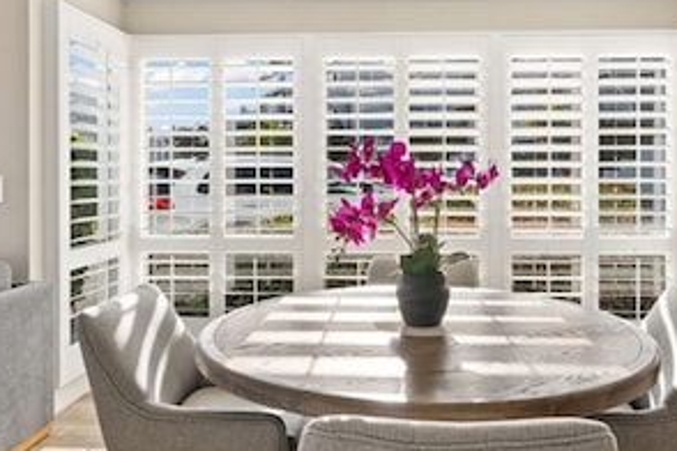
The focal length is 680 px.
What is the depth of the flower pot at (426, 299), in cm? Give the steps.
Opposite edges: (423, 271), (423, 329)
True size ≈ 17.6 cm
Size in the image = 329 − 271 = 58 px
Distance = focal length × true size / size in the image = 680 × 17.6 / 58 = 206.3 cm
